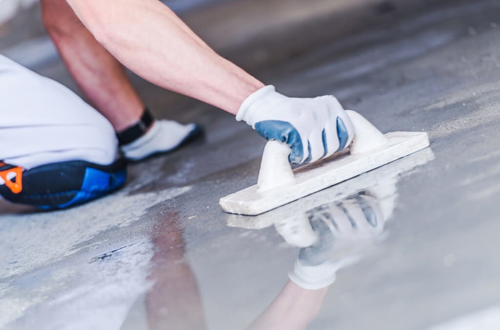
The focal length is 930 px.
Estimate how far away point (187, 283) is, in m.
1.158
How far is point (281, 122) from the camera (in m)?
1.399
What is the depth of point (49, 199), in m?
1.796
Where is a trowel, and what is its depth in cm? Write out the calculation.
Position in the image: (322, 169)
Opposite edges: (220, 204), (424, 132)
Apparent size = sqrt((424 - 220)^2 + (204 - 132)^2) = 216 px
Actual size: about 32.8 cm
Depth = focal length * actual size / apparent size = 930 * 32.8 / 216 = 141.2 cm
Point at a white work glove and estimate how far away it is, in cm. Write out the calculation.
Position in the image: (299, 123)
Opposite edges: (241, 105), (352, 138)
Apparent size = sqrt((352 - 241)^2 + (138 - 105)^2) = 116 px
Actual size: about 17.6 cm
Depth = focal length * actual size / apparent size = 930 * 17.6 / 116 = 141.1 cm
